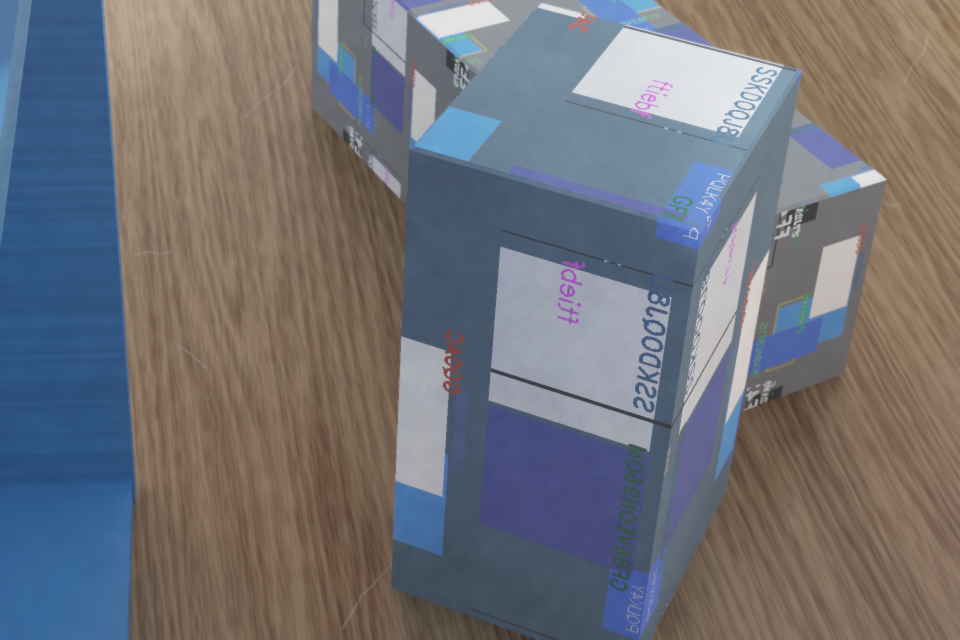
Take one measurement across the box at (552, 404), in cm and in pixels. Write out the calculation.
True size ≈ 14.8 cm
Opposite edges: (512, 630), (621, 24)
Size in the image = √((621 - 512)² + (630 - 24)²) = 616 px
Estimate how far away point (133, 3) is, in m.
0.72
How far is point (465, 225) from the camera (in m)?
0.42
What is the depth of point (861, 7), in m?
0.75
